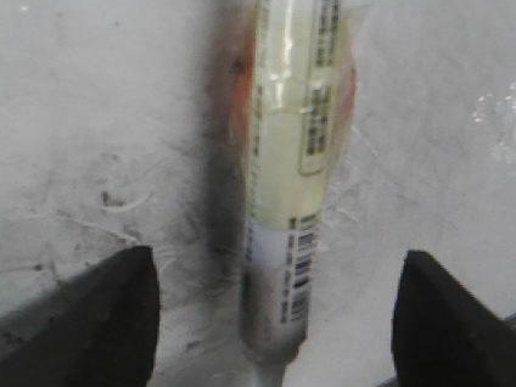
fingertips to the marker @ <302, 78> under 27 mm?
no

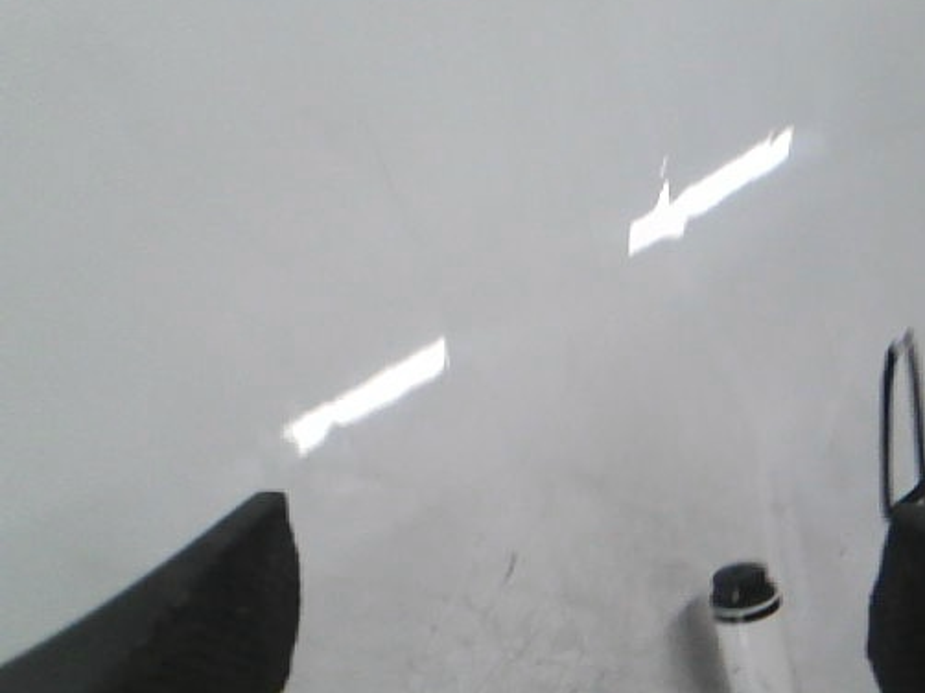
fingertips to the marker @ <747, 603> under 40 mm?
no

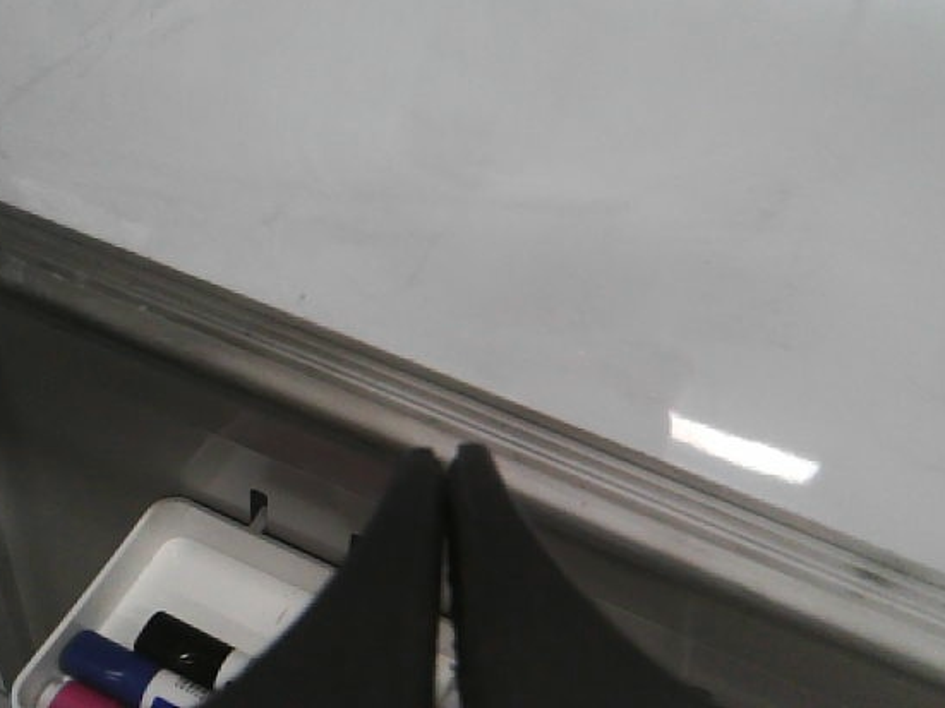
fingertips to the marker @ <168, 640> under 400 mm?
yes

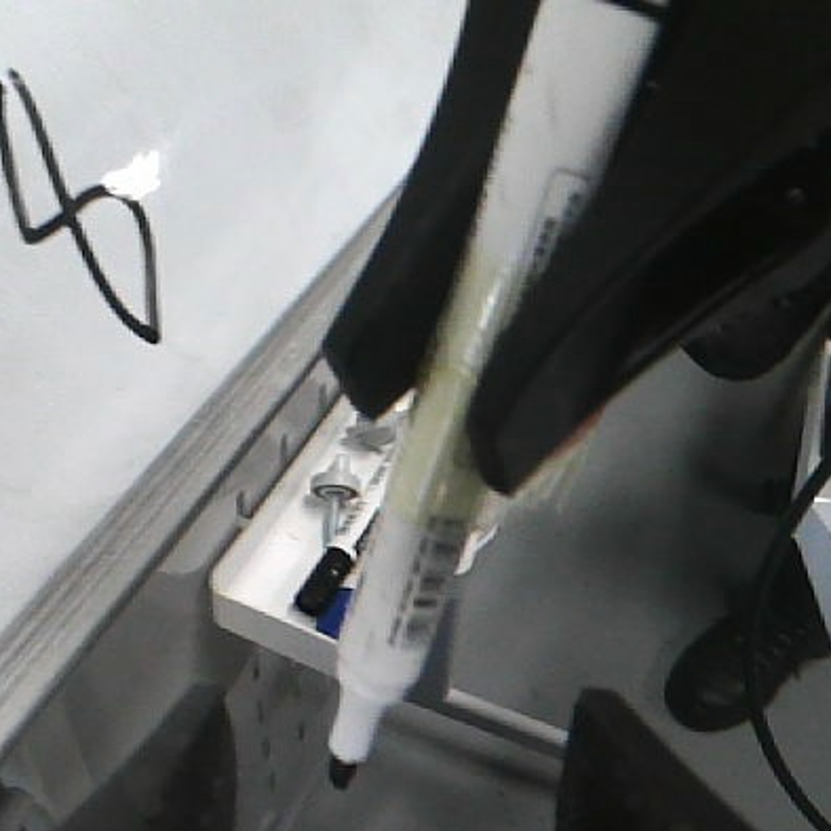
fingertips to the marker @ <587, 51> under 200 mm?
yes

